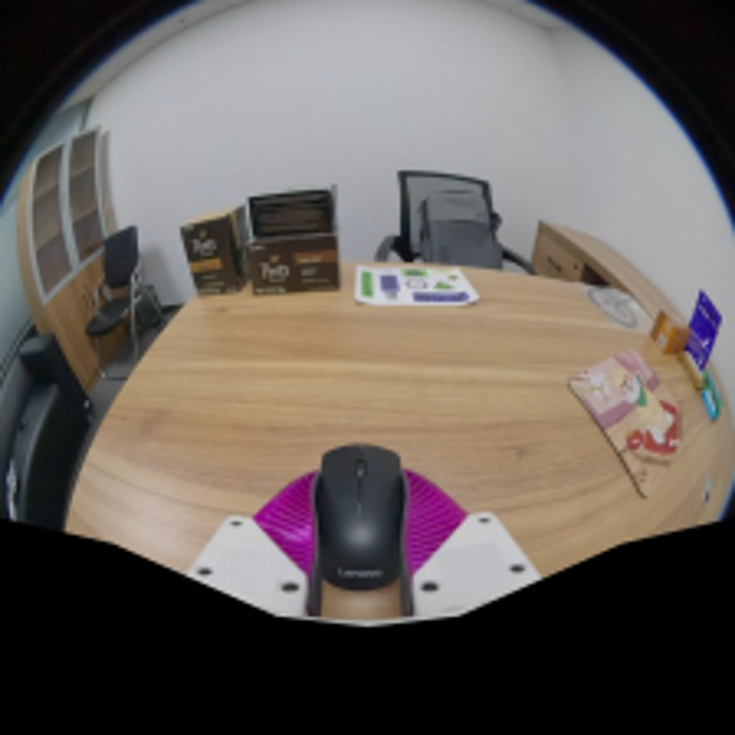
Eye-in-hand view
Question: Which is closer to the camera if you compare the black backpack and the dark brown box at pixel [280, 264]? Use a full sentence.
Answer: Out of the black backpack and the dark brown box at pixel [280, 264], closest to the camera is the dark brown box.

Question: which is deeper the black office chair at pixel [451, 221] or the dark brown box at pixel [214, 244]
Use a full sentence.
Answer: Of the pair the black office chair at pixel [451, 221] and the dark brown box at pixel [214, 244], the one farther out is the black office chair.

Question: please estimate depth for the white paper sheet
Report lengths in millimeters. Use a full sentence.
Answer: The camera sees the white paper sheet at a depth of 474 millimetres.

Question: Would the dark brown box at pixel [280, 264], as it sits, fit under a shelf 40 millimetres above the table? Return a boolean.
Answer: False

